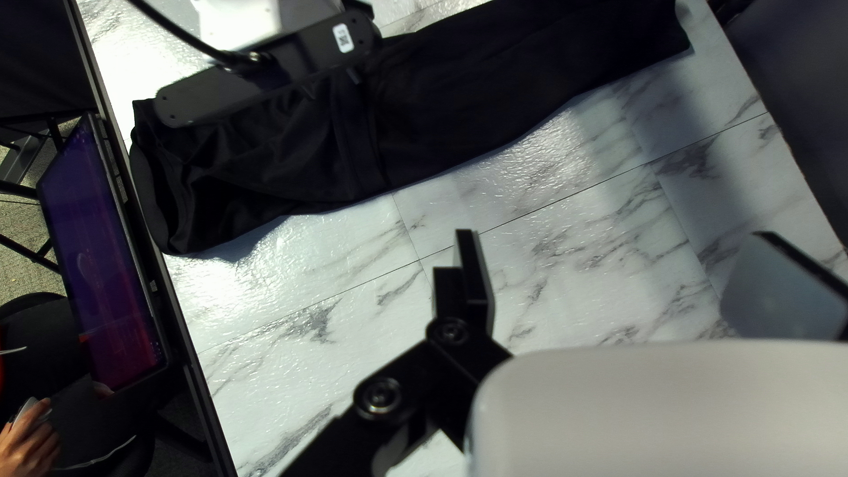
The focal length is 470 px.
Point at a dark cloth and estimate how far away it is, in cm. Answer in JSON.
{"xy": [466, 80], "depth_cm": 59.2}
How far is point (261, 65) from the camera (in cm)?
32.8
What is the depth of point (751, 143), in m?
0.56
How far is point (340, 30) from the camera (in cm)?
32.3
